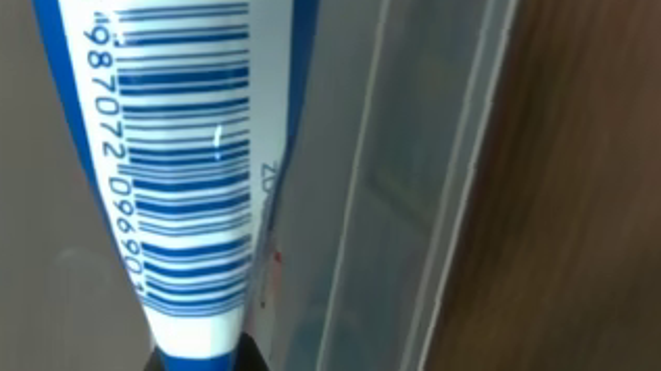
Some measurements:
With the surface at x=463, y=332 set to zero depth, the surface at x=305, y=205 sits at -2.0 inches.
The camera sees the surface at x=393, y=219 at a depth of 9.9 inches.
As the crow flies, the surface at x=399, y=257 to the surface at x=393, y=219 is 0.7 inches.
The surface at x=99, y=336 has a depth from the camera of 9.2 inches.
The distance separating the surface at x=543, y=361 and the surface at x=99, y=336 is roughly 7.4 inches.
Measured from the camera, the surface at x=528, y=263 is 11.1 inches away.
